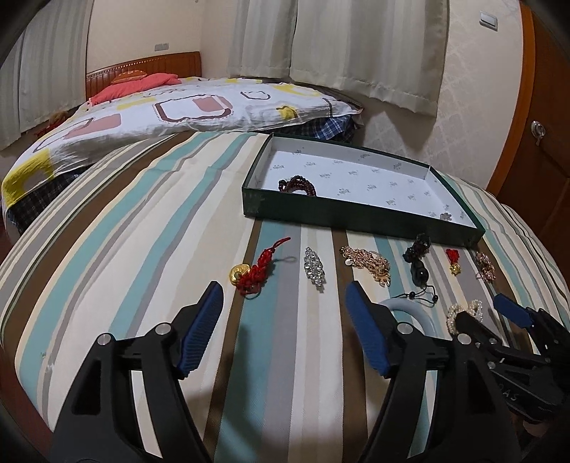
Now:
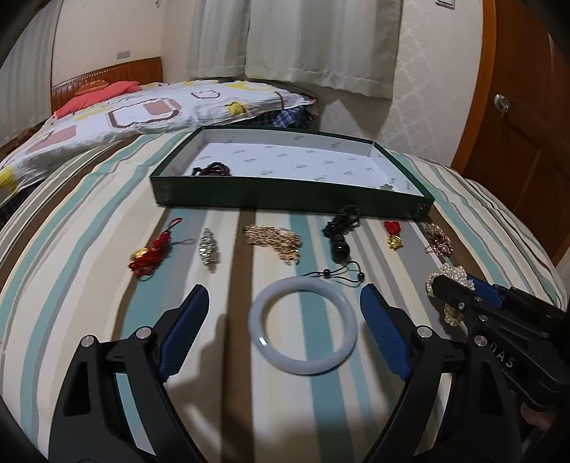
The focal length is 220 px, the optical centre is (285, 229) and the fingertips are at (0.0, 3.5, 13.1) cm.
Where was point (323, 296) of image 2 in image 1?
[411, 315]
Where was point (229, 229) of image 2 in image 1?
[326, 249]
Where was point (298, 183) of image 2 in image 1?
[381, 210]
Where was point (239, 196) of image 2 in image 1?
[329, 215]
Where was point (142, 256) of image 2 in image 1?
[248, 273]
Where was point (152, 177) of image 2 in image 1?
[244, 189]
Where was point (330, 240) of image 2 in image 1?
[411, 265]
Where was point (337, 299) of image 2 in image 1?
[421, 318]
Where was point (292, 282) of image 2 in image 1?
[388, 303]
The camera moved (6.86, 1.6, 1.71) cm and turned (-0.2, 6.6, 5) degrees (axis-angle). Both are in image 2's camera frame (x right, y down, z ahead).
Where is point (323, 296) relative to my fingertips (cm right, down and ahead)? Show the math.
In image 1: (411, 315)
Lens distortion: too large to triangulate
Estimated depth ~ 15.3 cm
Right of the camera ~ 2.8 cm
Down from the camera ~ 4.9 cm
From the fingertips = (right, down, depth) - fingertips = (2.8, 4.9, 15.3) - (0.0, 3.5, 13.1) = (2.8, 1.4, 2.2) cm
Between the fingers? no
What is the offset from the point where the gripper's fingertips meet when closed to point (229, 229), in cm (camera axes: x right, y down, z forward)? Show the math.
In image 1: (326, 249)
Lens distortion: small
Without the rotation = (326, 249) rotated by (0.2, -6.6, -5) degrees = (302, 245)
Disparity in x = 302 - 229 = 73 px
Pixels from centre = 302 - 285 = 17 px
Depth = (focal length * move right - pixels from centre * move ahead) / disparity = (220 * 6.86 - 17 * 1.71) / 73 = (1509.2 - 29.07) / 73 = 1480.13 / 73 = 20.3 cm
Right of the camera = (x - centre x) * depth / focal length = (229 - 285) * 20.3 / 220 = -5.2 cm
Down from the camera = (y - centre y) * depth / focal length = (229 - 229) * 20.3 / 220 = 0.0 cm
From the fingertips = (right, down, depth) - fingertips = (-5.2, 0.0, 20.3) - (0.0, 3.5, 13.1) = (-5.2, -3.5, 7.2) cm
Between the fingers? no
